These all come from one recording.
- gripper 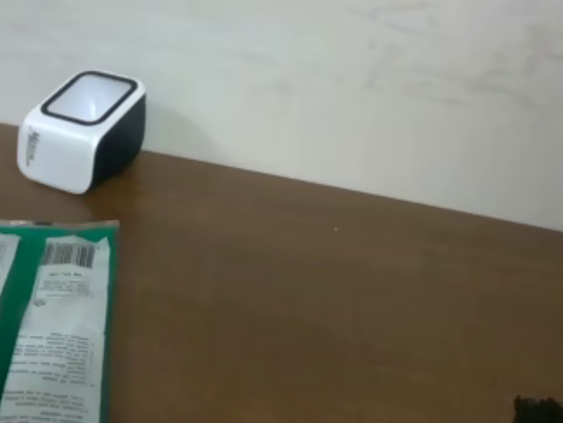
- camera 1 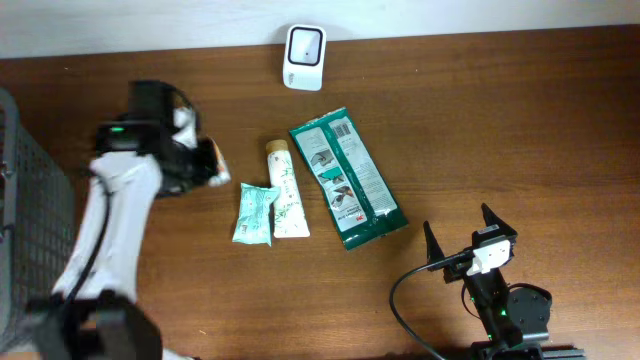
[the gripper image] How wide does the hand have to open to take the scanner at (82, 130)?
11.9 centimetres.
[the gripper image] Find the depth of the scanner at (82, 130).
52.5 centimetres.
